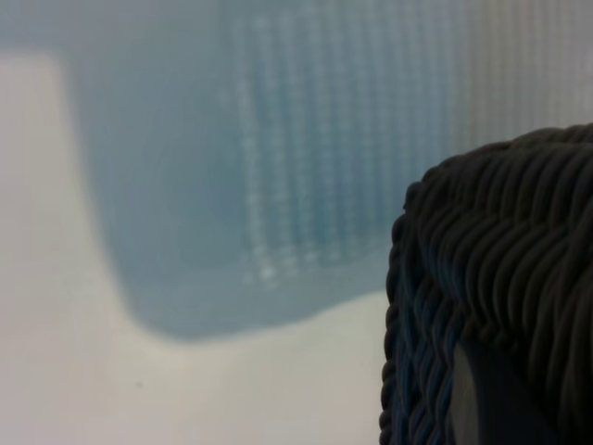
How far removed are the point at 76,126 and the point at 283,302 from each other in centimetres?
12.1

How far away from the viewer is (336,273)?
24.4 cm

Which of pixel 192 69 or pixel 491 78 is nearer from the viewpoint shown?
pixel 192 69

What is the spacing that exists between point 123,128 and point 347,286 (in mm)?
136

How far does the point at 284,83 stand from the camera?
7.95 inches

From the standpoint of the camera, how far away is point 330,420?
26.9 cm

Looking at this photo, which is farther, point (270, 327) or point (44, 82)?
point (270, 327)

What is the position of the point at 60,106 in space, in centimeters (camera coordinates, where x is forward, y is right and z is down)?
(16.4, -8.2, -3.6)

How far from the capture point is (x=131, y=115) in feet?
0.58

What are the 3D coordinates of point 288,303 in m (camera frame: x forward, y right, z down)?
(0.235, -0.007, 0.045)

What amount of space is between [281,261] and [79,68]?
0.12 metres

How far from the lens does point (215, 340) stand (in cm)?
22.0

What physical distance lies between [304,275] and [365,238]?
3.8 centimetres

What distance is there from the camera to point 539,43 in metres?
0.27

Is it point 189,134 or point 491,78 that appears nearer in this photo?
point 189,134

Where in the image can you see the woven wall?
(491, 307)

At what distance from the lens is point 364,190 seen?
0.24 meters

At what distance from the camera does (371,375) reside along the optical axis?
0.906 feet
